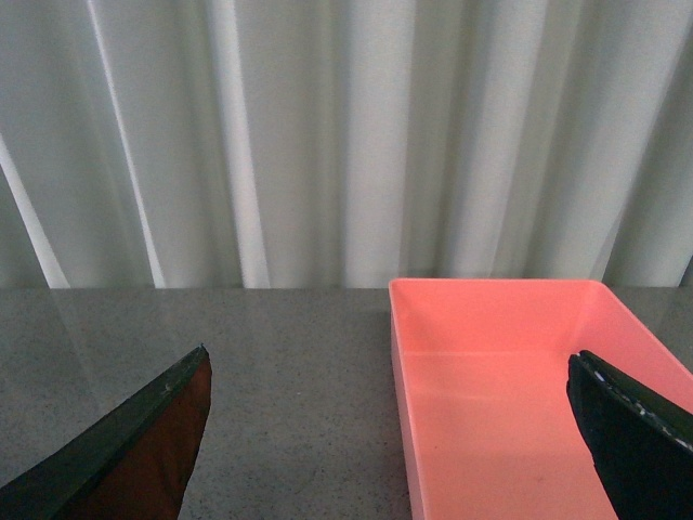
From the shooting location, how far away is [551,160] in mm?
610

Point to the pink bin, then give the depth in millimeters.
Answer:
(498, 391), 483 millimeters

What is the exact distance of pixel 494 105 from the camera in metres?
0.543

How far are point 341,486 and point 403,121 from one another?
1.386 ft

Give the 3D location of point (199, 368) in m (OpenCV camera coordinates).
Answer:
(-0.032, 0.023, 0.094)

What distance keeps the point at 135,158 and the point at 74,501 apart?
1.878 ft

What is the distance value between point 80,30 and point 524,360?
0.673 m

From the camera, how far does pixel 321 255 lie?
2.253ft

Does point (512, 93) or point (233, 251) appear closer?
point (512, 93)

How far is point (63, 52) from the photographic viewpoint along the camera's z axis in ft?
1.740

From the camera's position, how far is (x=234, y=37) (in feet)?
1.608

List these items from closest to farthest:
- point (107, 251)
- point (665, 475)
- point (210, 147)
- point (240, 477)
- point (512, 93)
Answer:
point (665, 475), point (240, 477), point (512, 93), point (210, 147), point (107, 251)

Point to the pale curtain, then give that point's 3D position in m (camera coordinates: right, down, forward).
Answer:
(326, 142), at (-0.028, -0.170, 0.597)

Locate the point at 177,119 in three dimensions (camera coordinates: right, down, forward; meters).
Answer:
(-0.223, -0.191, 0.562)

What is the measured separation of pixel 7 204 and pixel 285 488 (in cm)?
56.7

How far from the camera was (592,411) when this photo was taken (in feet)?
0.294

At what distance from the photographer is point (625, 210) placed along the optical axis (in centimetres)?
60.9

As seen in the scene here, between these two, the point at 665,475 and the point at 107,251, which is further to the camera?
the point at 107,251

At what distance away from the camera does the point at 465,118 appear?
0.577m
